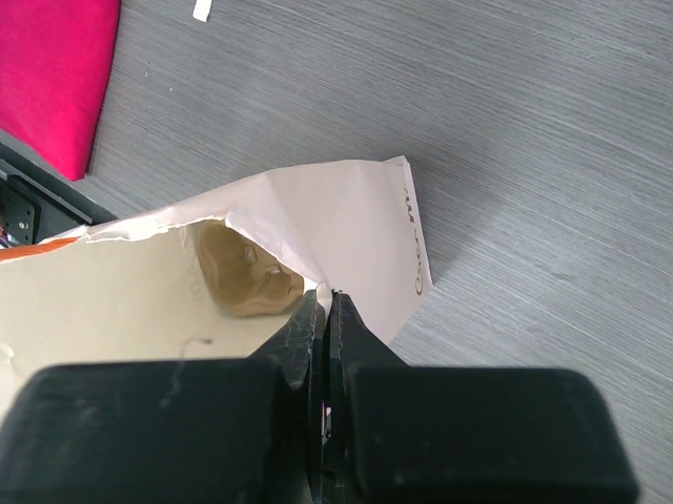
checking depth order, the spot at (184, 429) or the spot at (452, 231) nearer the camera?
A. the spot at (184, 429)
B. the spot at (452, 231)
A
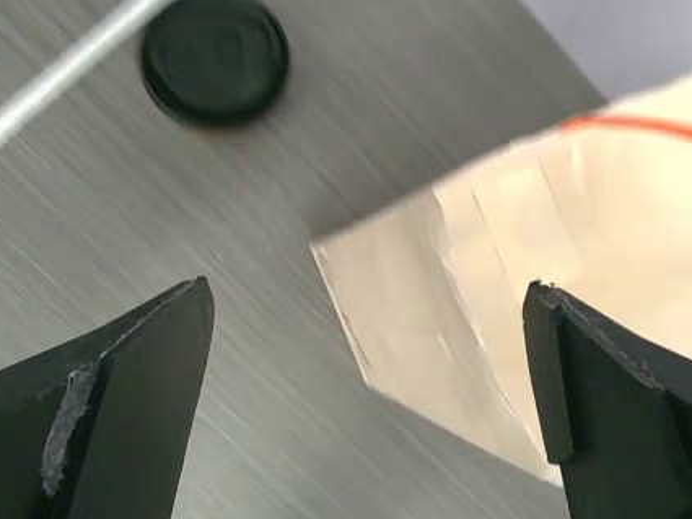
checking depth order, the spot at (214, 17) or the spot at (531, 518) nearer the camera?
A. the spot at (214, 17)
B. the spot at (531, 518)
A
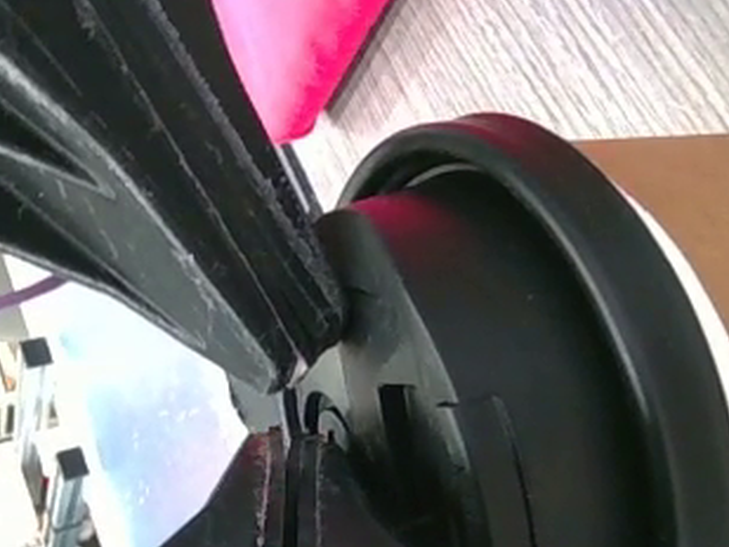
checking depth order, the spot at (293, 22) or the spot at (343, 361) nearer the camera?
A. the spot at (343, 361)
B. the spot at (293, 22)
A
